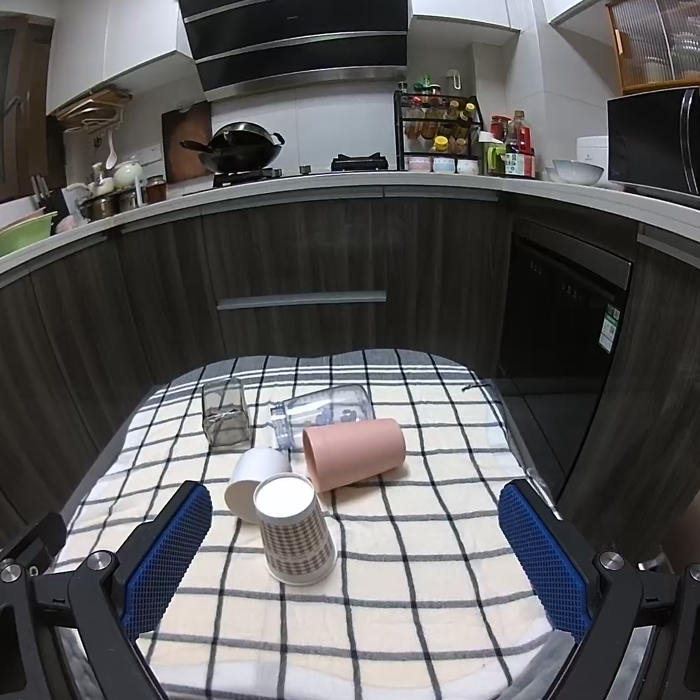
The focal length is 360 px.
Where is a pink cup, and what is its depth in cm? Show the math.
Location: (344, 454)
Endpoints: (350, 422), (359, 480)
Span in pixels = √((359 - 350)² + (480 - 422)²) = 59 px
Actual span ≈ 6.4 cm
Depth = focal length × actual span / span in pixels = 360 × 6.4 / 59 = 39.1 cm
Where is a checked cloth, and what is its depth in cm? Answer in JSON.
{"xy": [425, 619], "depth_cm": 26.0}
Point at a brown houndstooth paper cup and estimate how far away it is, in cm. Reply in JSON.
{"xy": [298, 544], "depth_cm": 27.4}
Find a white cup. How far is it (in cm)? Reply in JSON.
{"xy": [259, 464], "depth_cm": 35.2}
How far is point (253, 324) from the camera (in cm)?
122.1
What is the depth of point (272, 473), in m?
0.348
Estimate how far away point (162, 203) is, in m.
0.964
